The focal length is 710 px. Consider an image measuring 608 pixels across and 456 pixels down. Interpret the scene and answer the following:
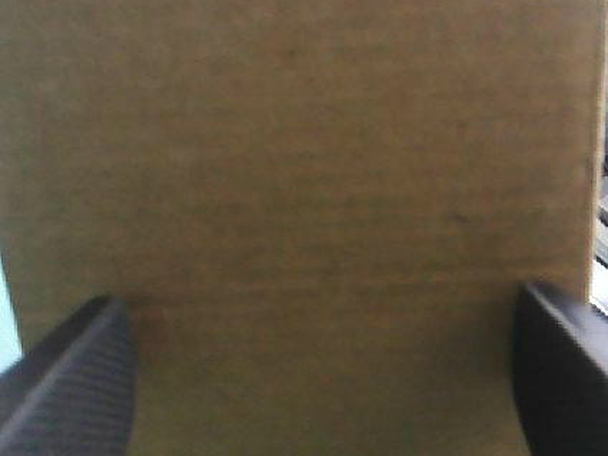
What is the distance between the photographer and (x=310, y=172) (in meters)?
0.114

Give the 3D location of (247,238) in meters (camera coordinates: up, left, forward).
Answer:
(-0.002, 0.009, 0.119)

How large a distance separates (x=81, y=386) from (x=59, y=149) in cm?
3.8

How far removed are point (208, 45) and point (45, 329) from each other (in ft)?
0.191

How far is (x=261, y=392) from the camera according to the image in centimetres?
13.1

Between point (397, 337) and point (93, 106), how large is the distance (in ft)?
0.209

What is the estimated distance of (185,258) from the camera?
121 mm

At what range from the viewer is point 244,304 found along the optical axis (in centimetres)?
12.4

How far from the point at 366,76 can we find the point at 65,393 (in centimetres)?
6.1

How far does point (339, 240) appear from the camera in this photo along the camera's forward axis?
0.389 ft

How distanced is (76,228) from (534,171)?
0.247ft

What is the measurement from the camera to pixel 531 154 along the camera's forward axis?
0.363 ft

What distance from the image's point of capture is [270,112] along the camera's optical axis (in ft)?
0.363

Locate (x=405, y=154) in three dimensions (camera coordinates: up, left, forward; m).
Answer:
(0.012, -0.016, 0.112)

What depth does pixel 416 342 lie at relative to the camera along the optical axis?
0.125 m

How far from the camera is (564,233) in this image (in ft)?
0.378

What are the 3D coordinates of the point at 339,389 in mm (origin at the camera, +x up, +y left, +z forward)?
(-28, -6, 130)

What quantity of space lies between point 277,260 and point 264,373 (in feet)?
0.073
